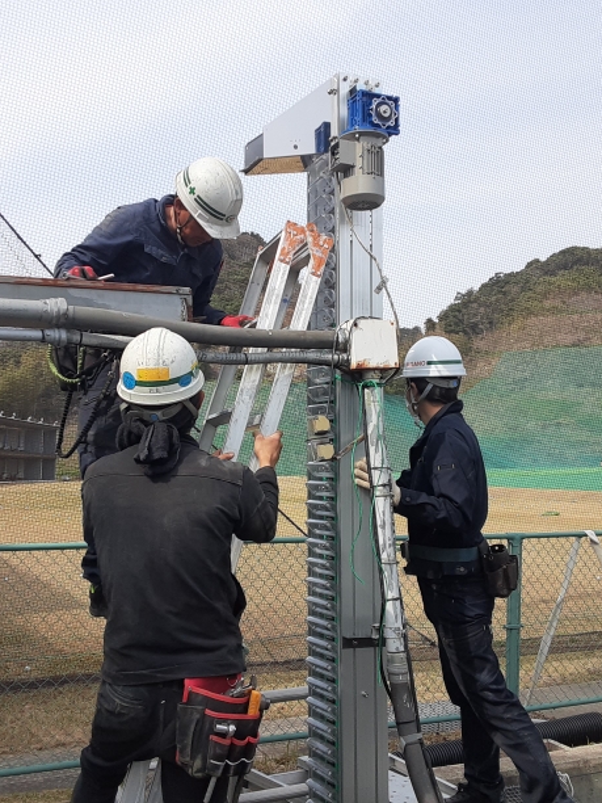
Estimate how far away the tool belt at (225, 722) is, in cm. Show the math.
Opposite edges: (201, 678), (201, 778)
Actual size ≈ 26.2 cm
Size in pixels = 778 − 678 = 100 px
Focal length ≈ 830 px
Distance from the camera = focal length × actual size / size in pixels = 830 × 26.2 / 100 = 217.5 cm
